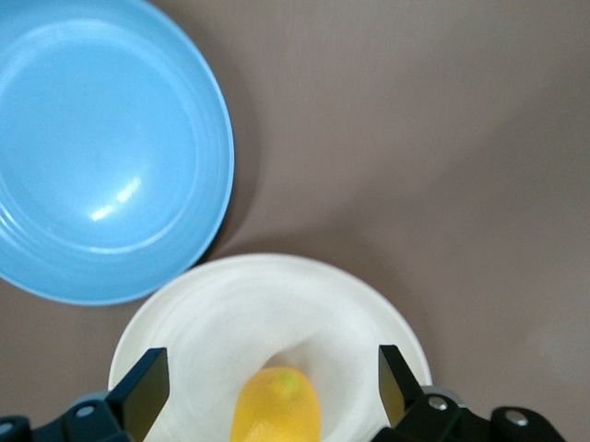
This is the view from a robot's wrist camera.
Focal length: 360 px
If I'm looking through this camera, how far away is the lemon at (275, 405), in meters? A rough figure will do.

0.21 meters

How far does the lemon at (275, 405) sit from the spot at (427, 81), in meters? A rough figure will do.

0.23 meters

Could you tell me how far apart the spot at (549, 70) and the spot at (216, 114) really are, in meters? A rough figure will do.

0.22 meters

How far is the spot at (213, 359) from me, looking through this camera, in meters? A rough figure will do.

0.26 meters

